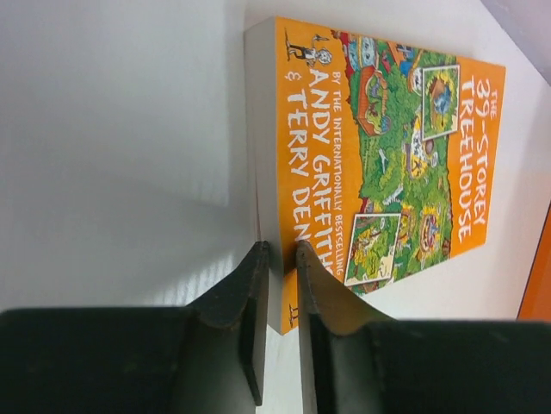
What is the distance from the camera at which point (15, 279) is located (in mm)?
106

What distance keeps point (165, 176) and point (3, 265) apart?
0.058 m

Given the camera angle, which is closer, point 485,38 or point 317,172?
point 317,172

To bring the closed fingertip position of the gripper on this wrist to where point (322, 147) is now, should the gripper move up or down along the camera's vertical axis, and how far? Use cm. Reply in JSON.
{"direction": "up", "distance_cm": 4.4}

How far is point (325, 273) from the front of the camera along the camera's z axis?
104 mm

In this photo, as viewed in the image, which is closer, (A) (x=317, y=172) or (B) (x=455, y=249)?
(A) (x=317, y=172)

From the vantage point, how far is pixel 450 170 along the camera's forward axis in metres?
0.204

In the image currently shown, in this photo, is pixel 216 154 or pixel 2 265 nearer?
pixel 2 265

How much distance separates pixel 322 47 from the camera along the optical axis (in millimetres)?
130

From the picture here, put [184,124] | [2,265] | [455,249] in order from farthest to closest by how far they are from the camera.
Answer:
[455,249]
[184,124]
[2,265]

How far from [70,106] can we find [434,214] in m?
0.189

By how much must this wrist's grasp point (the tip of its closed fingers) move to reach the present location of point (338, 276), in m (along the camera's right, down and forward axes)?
(0.026, 0.012, 0.005)

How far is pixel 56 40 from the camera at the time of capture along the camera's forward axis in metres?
0.101

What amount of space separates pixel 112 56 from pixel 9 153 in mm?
44

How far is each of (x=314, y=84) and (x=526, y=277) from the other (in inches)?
16.53

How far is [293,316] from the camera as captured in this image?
14.2 centimetres

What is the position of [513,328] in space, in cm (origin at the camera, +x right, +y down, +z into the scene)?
(2.3, 1.2, 3.2)

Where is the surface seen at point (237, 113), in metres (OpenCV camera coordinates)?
(-0.018, -0.039, 0.141)

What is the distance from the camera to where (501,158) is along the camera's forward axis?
0.300 m

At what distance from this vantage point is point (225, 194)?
145 millimetres

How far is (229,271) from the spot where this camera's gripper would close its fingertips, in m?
0.026

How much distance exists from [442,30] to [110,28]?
198 millimetres

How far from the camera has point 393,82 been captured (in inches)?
6.23

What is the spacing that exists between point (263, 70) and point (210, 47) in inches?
0.92

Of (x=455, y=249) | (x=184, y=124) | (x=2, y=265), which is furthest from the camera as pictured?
(x=455, y=249)

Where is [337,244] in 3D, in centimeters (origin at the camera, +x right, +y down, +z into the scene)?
(2.6, 1.7, 15.2)

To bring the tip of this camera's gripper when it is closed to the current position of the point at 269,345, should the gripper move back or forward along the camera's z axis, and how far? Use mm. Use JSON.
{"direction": "forward", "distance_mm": 29}
